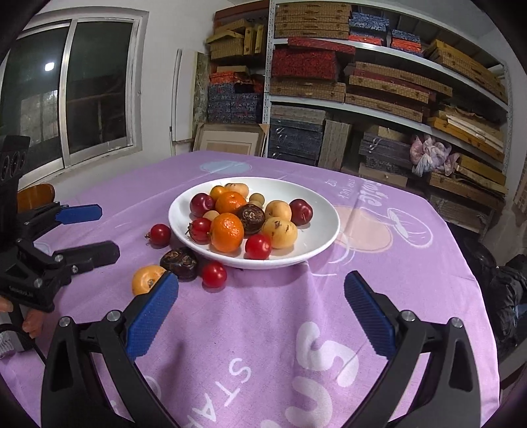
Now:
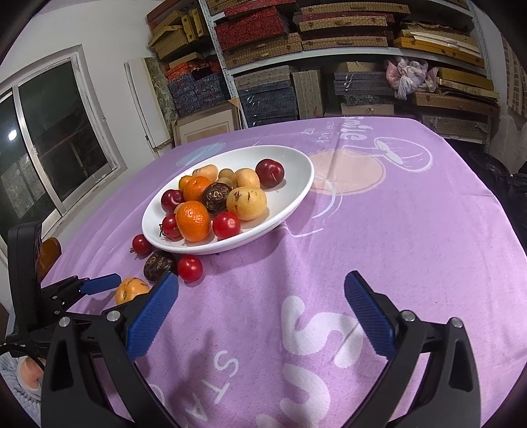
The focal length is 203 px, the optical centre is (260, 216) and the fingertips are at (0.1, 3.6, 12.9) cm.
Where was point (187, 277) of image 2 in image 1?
[210, 283]
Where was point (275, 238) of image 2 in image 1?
[296, 271]
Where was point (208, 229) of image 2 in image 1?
[239, 244]
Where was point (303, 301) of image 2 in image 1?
[319, 328]
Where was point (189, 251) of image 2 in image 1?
[220, 258]
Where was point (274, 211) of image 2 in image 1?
[299, 248]
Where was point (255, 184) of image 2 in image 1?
[288, 218]
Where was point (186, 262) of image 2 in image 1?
[214, 268]
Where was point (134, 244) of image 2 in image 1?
[153, 231]
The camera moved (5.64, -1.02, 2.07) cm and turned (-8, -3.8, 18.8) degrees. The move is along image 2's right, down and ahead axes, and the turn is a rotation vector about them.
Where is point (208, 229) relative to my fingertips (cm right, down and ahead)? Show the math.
Same point in image 1: (239, 244)
Lens distortion: small
With the camera's turn undone = (239, 244) rotated by (8, 3.8, -18.8) degrees = (258, 219)
Parallax in x = 258 − 208 = 50 px
Pixels from centre = 258 − 260 = -2 px
Depth = (focal length × move right − pixels from centre × move ahead) ÷ parallax = (203 × 5.64 − (-2) × 2.07) ÷ 50 = (1144.92 − (-4.14)) ÷ 50 = 1149.06 ÷ 50 = 23.0 cm
Right of the camera ≈ -6.1 cm
Down from the camera ≈ 1.4 cm
Offset = (right, down, depth) − fingertips = (-6.1, 1.4, 23.0) − (0.1, 3.6, 12.9) = (-6.2, -2.2, 10.1) cm
Between the fingers? no
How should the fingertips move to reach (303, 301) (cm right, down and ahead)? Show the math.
Same point in image 1: (319, 328)
Lens distortion: too large to triangulate
Depth ≈ 14.3 cm
Right of the camera ≈ 3.3 cm
Down from the camera ≈ 6.5 cm
Offset = (right, down, depth) − fingertips = (3.3, 6.5, 14.3) − (0.1, 3.6, 12.9) = (3.2, 2.9, 1.4) cm
Between the fingers? no
